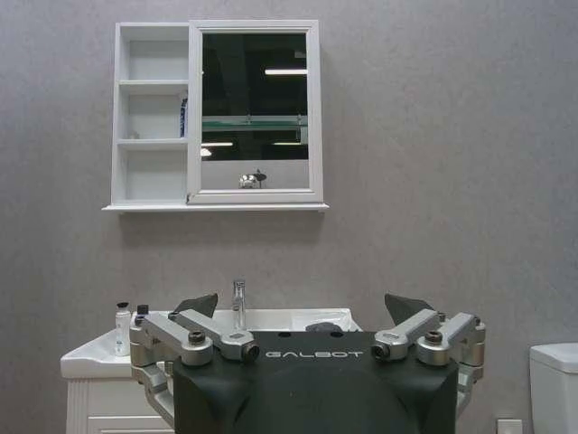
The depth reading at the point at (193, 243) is 1.34 m.
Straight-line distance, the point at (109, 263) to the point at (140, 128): 0.53 m.
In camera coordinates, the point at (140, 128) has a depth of 1.35 m.
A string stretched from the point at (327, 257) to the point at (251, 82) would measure 0.71 m.
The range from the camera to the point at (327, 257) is 1.34 m.
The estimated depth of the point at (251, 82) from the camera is 1.30 m.
